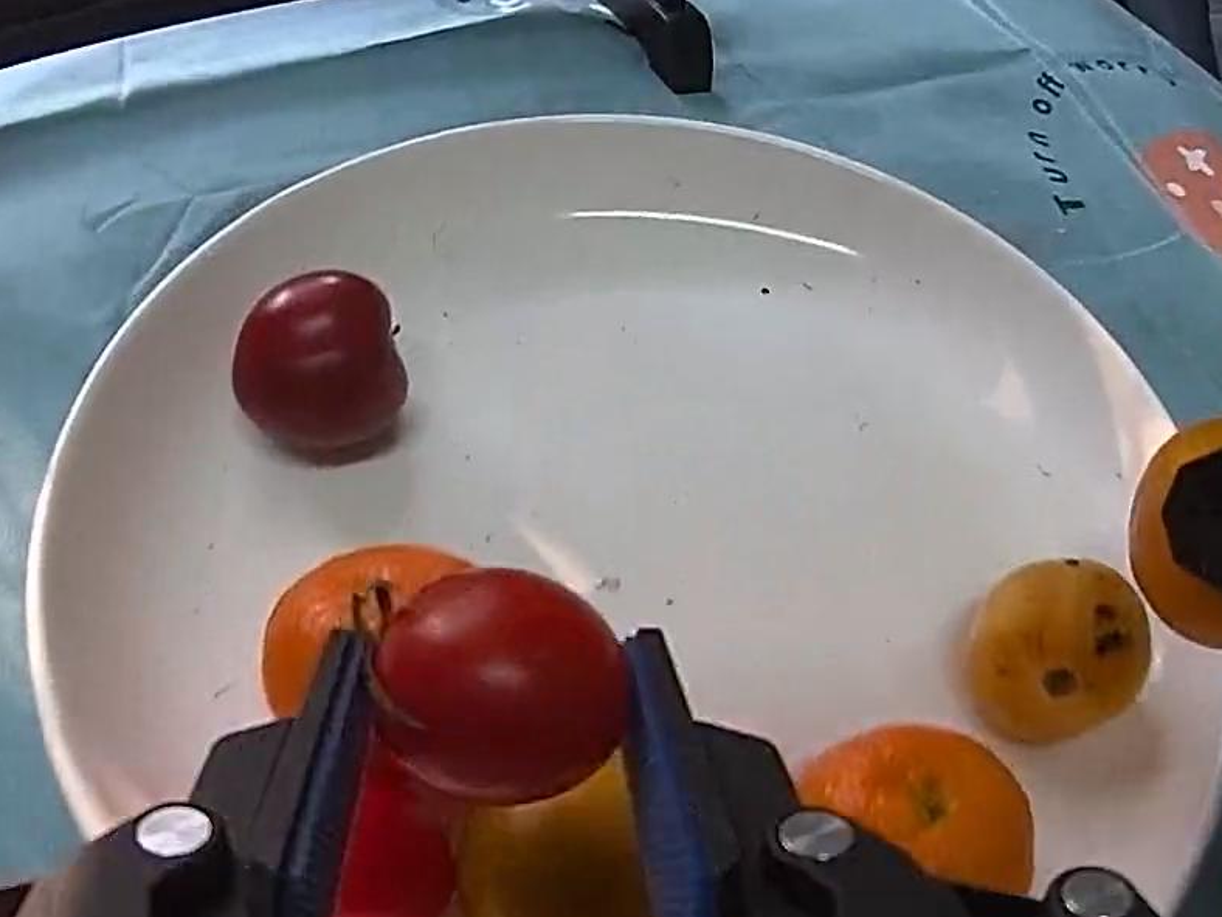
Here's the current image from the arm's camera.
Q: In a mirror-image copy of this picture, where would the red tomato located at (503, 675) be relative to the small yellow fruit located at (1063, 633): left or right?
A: right
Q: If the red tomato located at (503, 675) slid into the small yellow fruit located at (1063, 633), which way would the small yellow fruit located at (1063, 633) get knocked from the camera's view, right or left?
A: right
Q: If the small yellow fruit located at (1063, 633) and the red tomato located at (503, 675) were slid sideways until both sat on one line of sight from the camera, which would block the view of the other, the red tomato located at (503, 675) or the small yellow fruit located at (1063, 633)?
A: the red tomato
